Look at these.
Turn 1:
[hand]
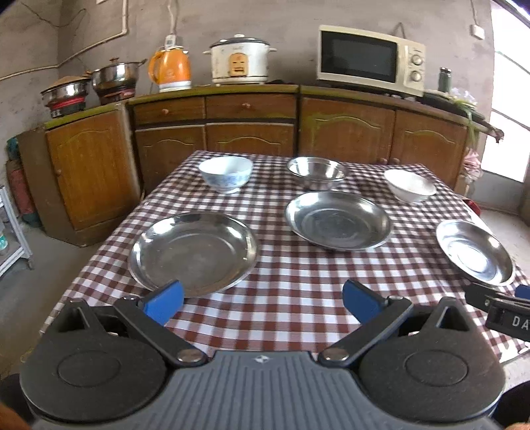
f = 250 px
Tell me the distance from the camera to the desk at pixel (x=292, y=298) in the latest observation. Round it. It's roughly 13 inches from the lens.
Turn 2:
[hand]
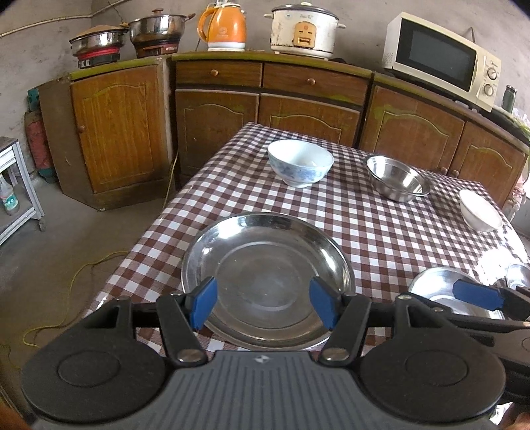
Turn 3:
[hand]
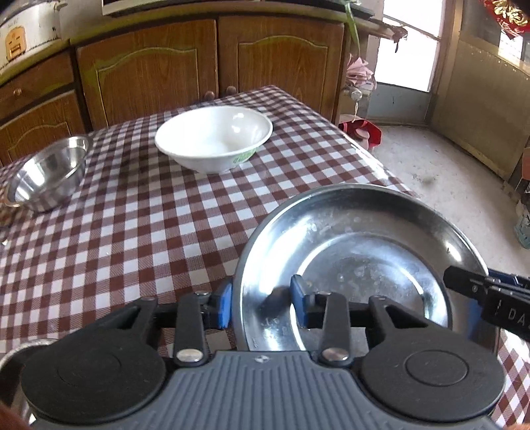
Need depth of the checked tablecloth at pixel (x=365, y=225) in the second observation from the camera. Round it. Approximately 16 inches.
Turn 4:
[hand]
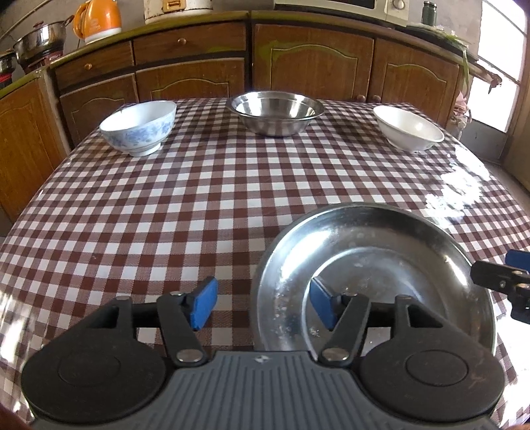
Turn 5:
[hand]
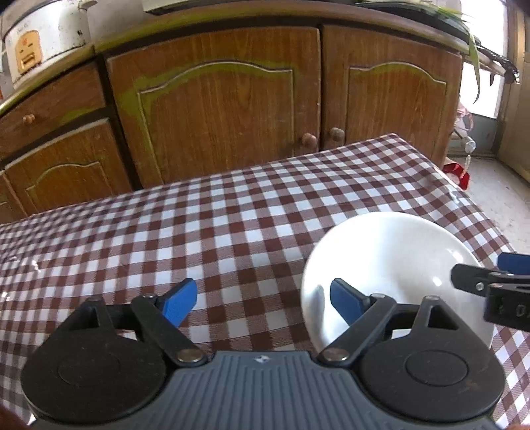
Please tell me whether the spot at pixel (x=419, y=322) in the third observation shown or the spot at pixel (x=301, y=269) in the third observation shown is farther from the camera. That's the spot at pixel (x=301, y=269) in the third observation shown.
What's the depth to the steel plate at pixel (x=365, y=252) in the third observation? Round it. 7 inches from the camera.
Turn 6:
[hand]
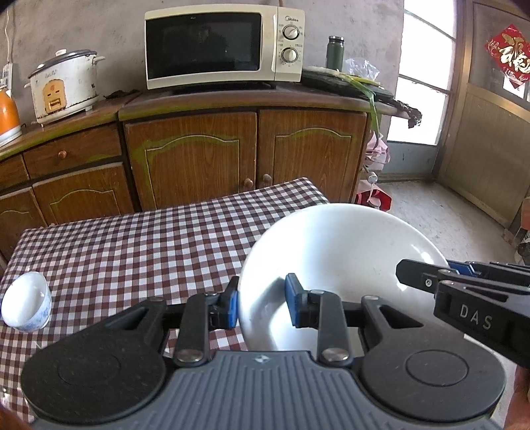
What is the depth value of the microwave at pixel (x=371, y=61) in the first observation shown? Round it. Depth: 30 inches.
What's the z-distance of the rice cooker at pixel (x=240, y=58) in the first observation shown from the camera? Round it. 34 inches.
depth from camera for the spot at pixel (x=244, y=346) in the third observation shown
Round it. 4 inches, roughly.
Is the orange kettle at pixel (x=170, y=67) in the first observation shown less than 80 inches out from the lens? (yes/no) yes
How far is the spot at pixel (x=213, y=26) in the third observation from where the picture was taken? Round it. Close to 18 inches.
